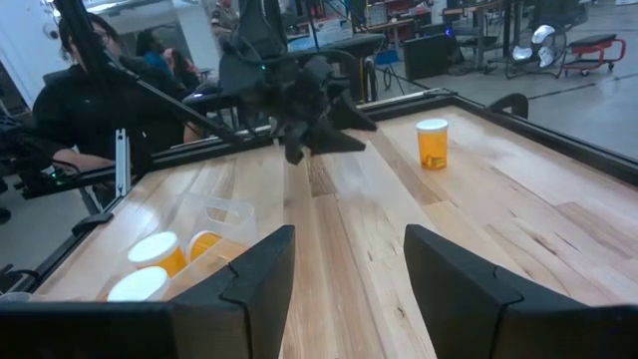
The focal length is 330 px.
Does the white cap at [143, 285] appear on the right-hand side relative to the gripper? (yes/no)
No.

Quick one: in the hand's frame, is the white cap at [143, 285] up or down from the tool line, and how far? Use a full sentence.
The up/down offset of the white cap at [143, 285] from the tool axis, in the gripper's own frame, is 10.9 cm down.

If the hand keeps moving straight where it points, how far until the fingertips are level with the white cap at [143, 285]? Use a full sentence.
The axial distance from the jaws to the white cap at [143, 285] is 11.2 cm.

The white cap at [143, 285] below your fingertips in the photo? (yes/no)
Yes.

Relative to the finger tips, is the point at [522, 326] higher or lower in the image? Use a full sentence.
The point at [522, 326] is lower in the image.

